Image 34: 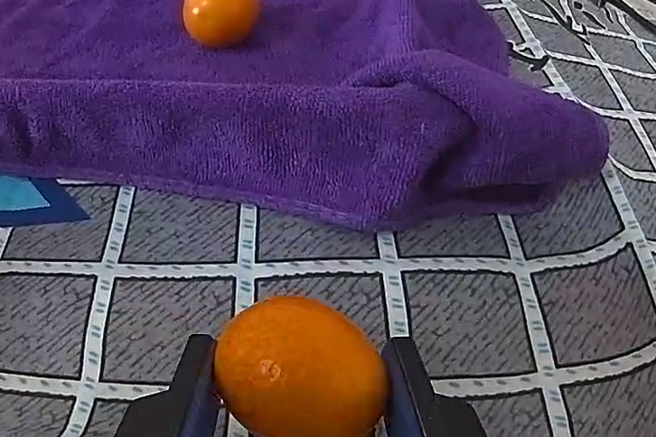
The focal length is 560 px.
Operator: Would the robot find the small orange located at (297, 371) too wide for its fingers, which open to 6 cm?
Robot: No
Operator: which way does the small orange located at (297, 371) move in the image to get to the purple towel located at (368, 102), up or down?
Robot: Up
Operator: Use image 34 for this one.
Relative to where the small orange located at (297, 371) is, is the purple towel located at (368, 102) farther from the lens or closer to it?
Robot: Farther
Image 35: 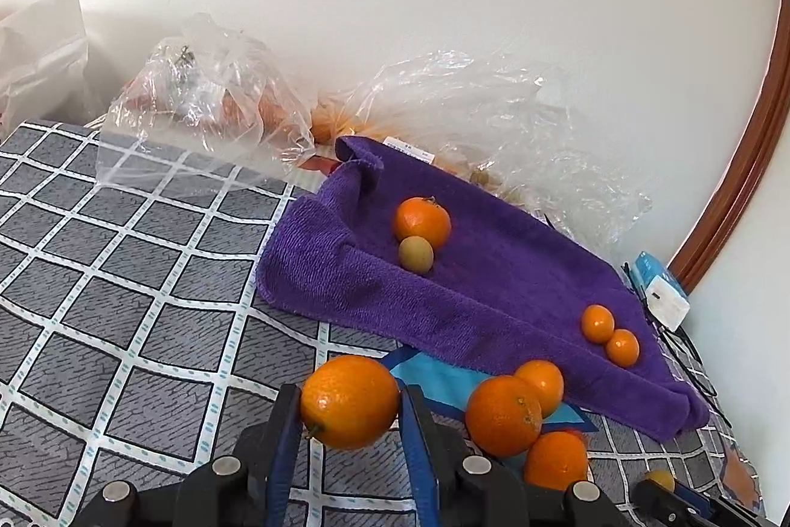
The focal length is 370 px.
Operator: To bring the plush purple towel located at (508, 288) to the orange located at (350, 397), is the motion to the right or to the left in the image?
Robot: Left
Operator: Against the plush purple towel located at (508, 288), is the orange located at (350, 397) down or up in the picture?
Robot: Down
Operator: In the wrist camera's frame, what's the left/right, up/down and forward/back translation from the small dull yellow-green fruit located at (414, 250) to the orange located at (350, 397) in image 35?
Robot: Left: 4.1 cm; down: 5.9 cm; back: 13.4 cm
